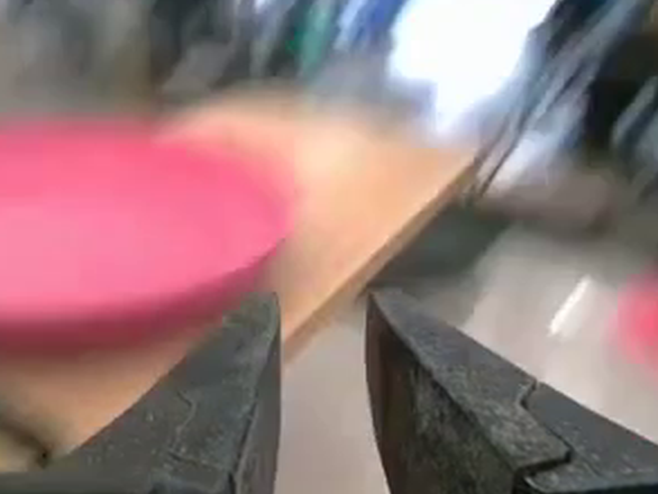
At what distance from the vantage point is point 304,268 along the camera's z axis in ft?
0.957

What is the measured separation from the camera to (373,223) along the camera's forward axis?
33.6cm

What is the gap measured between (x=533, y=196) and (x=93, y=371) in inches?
24.16

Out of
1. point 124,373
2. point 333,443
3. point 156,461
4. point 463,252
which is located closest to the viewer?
point 156,461

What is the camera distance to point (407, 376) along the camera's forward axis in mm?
85

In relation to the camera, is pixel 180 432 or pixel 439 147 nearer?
pixel 180 432

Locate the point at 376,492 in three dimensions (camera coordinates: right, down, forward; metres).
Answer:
(0.023, 0.125, 0.382)

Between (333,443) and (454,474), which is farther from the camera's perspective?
(333,443)

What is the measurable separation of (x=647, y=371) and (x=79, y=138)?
15.45 inches

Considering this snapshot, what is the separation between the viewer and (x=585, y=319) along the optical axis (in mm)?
561

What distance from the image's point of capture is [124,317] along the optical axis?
0.214m

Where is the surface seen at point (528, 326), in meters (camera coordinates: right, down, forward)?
(0.143, 0.057, 0.547)

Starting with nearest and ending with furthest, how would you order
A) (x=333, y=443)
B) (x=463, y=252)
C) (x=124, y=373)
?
(x=124, y=373) → (x=333, y=443) → (x=463, y=252)

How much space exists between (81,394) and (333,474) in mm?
214

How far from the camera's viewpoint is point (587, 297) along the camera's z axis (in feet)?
1.950

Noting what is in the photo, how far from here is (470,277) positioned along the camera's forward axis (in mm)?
610

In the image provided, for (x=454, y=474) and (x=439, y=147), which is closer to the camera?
(x=454, y=474)

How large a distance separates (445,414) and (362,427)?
1.193ft

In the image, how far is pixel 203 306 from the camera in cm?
22.9

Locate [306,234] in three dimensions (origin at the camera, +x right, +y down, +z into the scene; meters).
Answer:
(-0.011, -0.006, 0.322)

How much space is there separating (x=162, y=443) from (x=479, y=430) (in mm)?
27

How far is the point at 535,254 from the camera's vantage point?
654mm

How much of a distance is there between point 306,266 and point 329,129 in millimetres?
202
